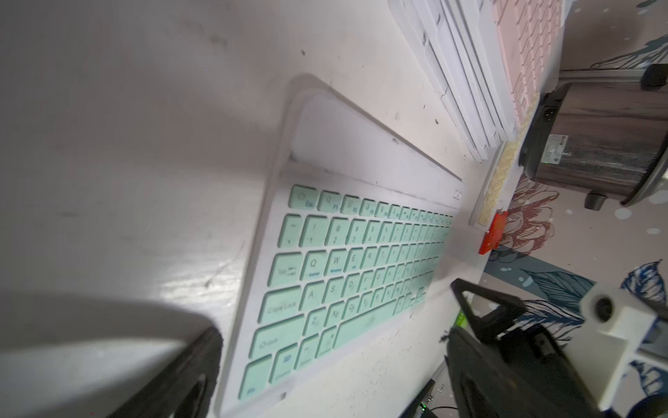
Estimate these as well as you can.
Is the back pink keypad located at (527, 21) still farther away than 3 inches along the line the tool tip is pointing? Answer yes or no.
Yes.
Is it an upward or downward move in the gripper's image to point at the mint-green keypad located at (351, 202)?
Up.
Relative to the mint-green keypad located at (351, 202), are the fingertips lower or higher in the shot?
Lower.
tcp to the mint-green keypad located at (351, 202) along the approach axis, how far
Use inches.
Approximately 2.2 inches.
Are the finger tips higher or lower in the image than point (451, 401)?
Higher.
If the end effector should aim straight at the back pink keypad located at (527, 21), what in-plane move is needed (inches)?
Right 5.4 inches, up 4.8 inches.
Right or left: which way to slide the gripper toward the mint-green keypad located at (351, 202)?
Right.
